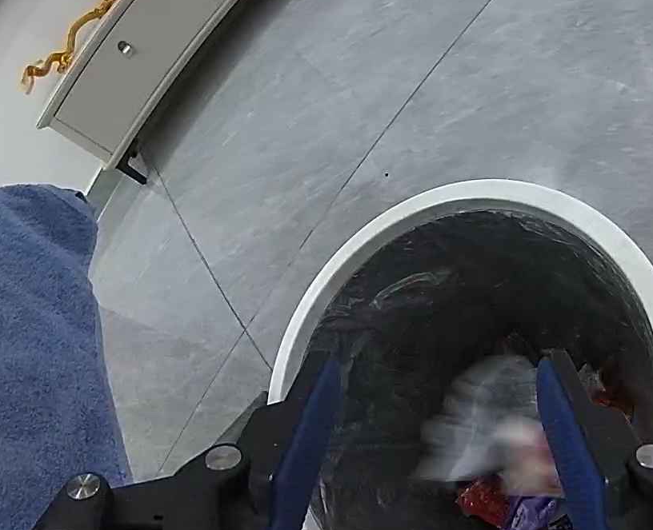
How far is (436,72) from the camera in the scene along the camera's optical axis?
750 mm

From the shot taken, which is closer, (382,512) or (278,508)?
(278,508)

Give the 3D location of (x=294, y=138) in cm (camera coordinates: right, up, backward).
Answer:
(-6.9, 24.7, -95.5)

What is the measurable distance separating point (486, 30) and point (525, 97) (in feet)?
0.624

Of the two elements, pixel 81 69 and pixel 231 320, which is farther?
pixel 81 69

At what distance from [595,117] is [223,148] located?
875 mm

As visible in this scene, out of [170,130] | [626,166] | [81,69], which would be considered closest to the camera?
[626,166]

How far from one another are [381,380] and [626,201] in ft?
1.101

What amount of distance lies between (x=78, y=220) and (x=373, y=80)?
58.2cm

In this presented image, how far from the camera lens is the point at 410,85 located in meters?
0.780

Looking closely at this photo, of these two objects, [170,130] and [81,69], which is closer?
[81,69]

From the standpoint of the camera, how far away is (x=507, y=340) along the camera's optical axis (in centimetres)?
39.4

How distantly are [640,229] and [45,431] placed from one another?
55.4 cm

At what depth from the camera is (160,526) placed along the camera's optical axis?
7.4 centimetres

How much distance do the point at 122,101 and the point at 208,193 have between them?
51.0cm

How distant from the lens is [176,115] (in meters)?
1.529

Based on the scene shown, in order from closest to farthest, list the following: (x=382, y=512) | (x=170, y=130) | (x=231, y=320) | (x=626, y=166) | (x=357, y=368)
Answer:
(x=382, y=512), (x=357, y=368), (x=626, y=166), (x=231, y=320), (x=170, y=130)

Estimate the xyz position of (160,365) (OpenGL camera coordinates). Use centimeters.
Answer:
(-35.8, -21.1, -99.1)

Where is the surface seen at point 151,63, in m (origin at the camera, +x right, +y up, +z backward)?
(-0.547, 0.576, -1.317)

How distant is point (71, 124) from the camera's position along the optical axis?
1.276 m

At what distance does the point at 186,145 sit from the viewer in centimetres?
135.6

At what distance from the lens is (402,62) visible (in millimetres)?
825

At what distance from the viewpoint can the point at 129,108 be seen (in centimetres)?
135.0
